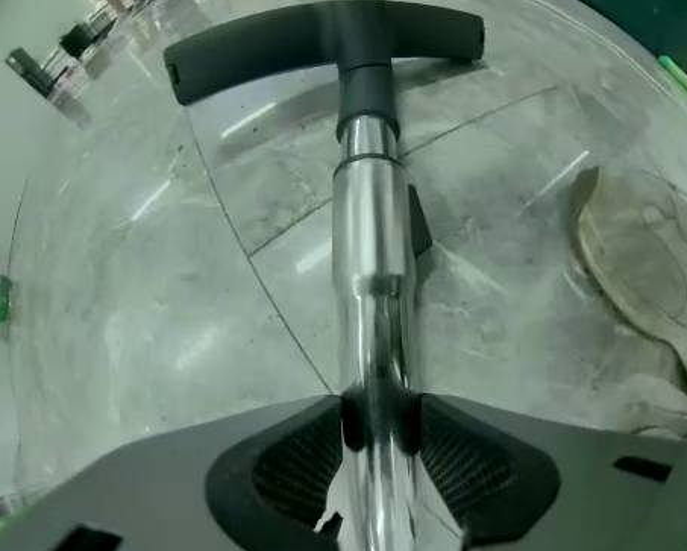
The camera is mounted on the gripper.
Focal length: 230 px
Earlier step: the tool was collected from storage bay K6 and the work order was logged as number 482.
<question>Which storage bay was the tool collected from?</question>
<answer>Bay K6</answer>
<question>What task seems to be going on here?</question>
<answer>Possibly vacuuming or cleaning a floor</answer>
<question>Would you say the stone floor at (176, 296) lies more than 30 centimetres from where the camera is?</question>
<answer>no</answer>
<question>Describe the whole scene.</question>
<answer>A shiny metal tube with a wide, dark T-shaped head extends forward between two grey gripper fingers with black textured pads. Below it is a glossy, pale grey floor with thin dark seams and bright reflections. The toe of a light-coloured shoe seems to be visible at the right, and small blurry items sit in the distance at the upper left.</answer>
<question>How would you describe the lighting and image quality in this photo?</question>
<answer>The scene is fairly well lit with a greenish tint, bright reflections on the floor and a slightly soft, wide-angle look.</answer>
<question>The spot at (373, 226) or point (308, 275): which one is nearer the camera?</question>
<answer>spot at (373, 226)</answer>
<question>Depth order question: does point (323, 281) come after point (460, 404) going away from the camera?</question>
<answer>yes</answer>
